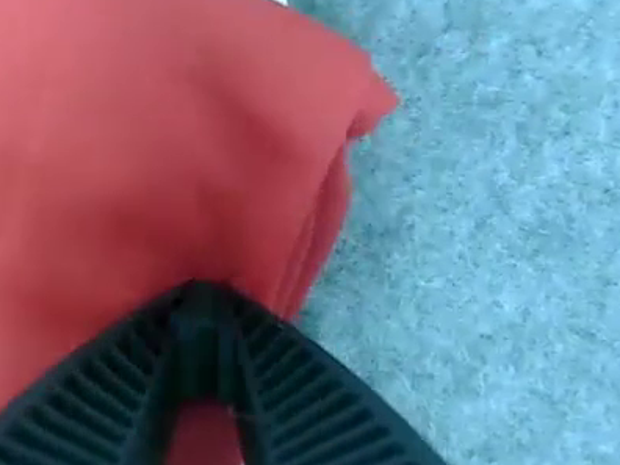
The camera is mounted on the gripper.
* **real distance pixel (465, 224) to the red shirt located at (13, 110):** 10 centimetres
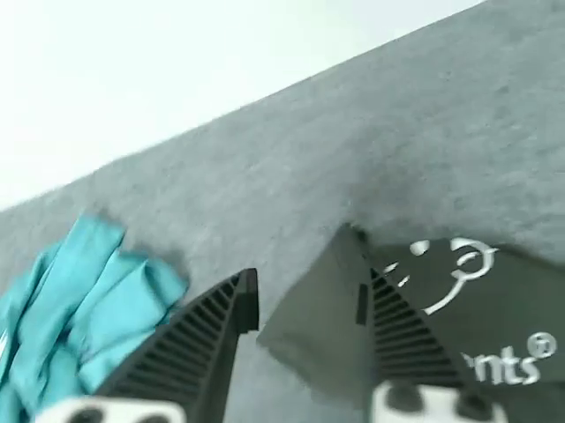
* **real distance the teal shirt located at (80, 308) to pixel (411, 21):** 38 centimetres
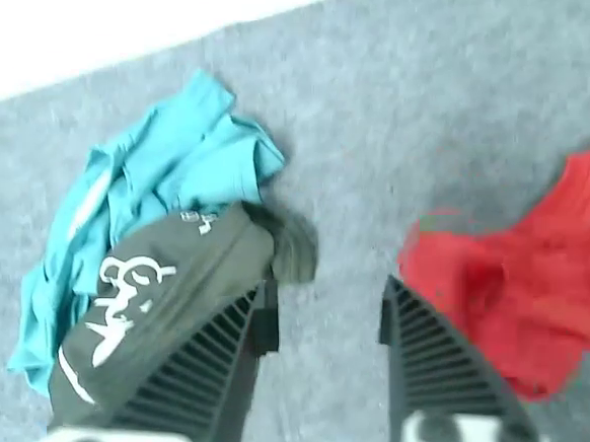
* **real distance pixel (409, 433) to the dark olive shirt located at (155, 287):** 26 centimetres
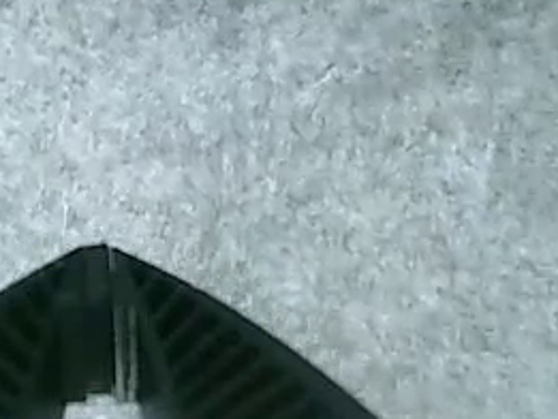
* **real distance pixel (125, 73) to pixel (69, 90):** 1 centimetre
